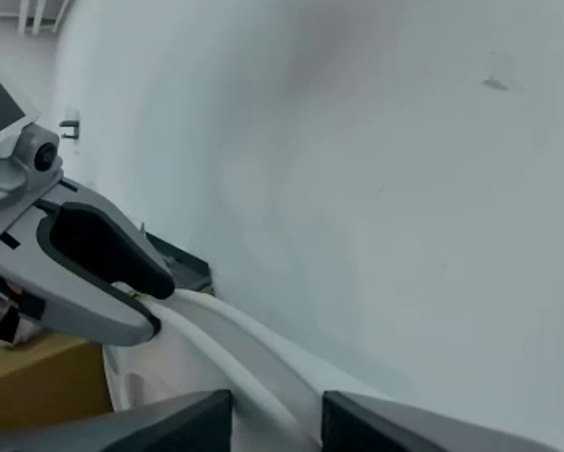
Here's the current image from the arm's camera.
Based on this photo, what's the distance between the spot at (186, 180) and the spot at (358, 313) (cm)?
Answer:
43.0 cm
Let me check the distance from the spot at (372, 327) to the spot at (394, 286). Measure in cm.
Answer:
6.7 cm
For the log: distance between the spot at (101, 356) and the spot at (236, 154) (cm)?
Answer:
40.8 cm
Check whether the spot at (236, 154) lies at a greater depth than the spot at (372, 327).
Answer:
Yes
What's the distance from my viewpoint to the spot at (186, 180) (cm)?
Answer:
50.9 cm
